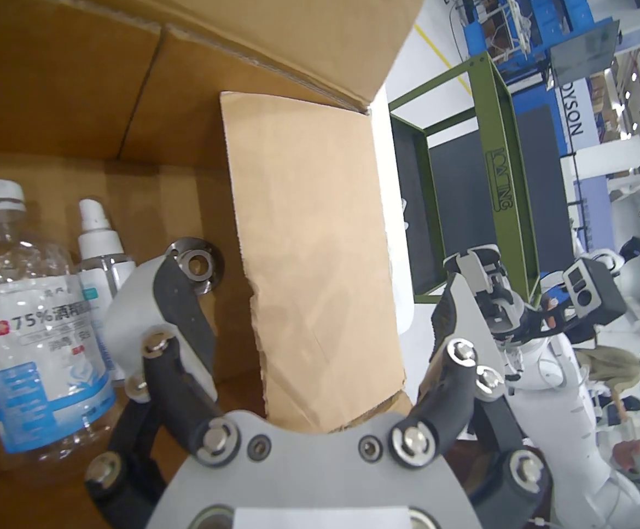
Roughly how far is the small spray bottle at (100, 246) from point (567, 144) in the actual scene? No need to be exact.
Around 535 centimetres.

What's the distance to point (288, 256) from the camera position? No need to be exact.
Around 18 centimetres.

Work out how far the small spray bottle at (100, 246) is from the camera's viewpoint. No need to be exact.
Around 18 centimetres.

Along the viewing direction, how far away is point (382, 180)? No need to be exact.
Around 53 centimetres.

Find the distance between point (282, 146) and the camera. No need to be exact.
Around 18 centimetres.

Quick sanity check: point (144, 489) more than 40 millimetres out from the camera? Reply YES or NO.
YES.

